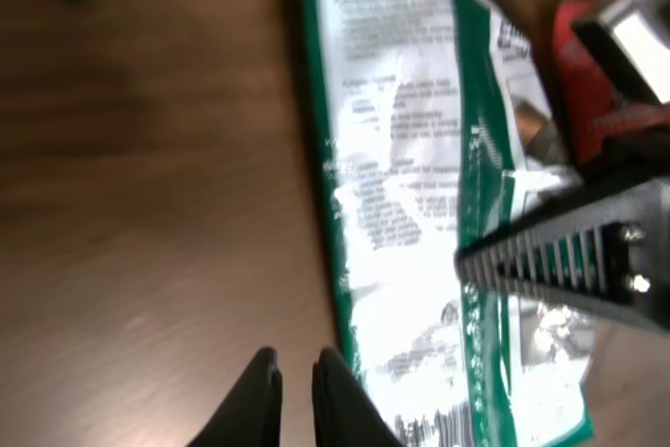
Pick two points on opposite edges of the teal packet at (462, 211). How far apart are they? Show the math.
Physical size ≈ 9.4 cm
Edge pixels: (327, 226), (538, 203)
Size in pixels = √((538 - 327)² + (226 - 203)²) = 212 px
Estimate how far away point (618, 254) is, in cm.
16.5
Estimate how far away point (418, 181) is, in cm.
20.3
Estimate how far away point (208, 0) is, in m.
0.189
